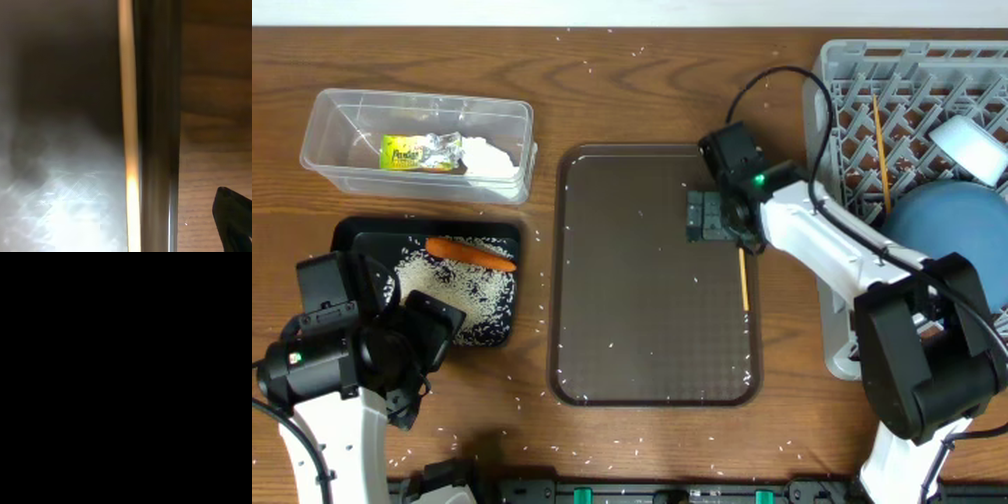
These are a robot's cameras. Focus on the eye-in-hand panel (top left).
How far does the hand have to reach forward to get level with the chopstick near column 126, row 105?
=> I'd say 3.8 cm.
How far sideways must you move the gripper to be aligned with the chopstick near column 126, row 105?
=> Estimate: 1.4 cm right.
